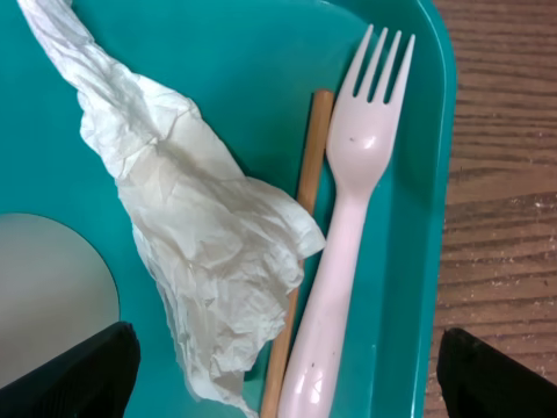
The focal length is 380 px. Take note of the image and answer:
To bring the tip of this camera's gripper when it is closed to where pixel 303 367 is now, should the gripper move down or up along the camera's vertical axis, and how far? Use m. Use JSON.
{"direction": "down", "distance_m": 0.027}

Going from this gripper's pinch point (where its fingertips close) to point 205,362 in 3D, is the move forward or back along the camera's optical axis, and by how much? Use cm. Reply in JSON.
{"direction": "forward", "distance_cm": 3.4}

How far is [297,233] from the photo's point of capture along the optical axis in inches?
5.28

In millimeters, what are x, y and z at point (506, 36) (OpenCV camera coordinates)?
(87, -66, 140)

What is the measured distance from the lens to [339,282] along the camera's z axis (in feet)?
0.463

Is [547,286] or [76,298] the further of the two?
[547,286]

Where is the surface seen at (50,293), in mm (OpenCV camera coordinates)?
(-73, 27, 123)

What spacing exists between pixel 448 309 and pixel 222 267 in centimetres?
9.9

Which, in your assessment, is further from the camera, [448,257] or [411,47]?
[448,257]

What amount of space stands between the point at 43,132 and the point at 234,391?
11.8 cm

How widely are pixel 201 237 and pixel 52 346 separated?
56mm

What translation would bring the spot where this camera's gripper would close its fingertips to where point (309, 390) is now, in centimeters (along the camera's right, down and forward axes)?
(1.0, 3.6, 5.0)

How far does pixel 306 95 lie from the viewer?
0.458 feet

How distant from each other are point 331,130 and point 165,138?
59 mm

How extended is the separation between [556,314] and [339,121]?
0.416 feet

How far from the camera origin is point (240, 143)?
14.3 centimetres

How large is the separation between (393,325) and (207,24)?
13.4 cm

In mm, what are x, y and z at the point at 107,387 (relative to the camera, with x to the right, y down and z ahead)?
(-37, 39, 82)

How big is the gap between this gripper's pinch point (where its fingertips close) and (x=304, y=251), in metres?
0.044

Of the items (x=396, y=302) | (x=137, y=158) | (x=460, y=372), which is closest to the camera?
(x=460, y=372)

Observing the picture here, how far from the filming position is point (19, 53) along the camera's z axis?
0.455 feet

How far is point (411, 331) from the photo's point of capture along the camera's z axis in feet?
0.468

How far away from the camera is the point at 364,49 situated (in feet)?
0.428

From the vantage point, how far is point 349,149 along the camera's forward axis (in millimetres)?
137

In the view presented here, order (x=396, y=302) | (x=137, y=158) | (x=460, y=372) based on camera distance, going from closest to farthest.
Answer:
(x=460, y=372)
(x=137, y=158)
(x=396, y=302)

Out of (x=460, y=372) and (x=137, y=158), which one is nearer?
(x=460, y=372)

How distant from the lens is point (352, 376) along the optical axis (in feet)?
0.517
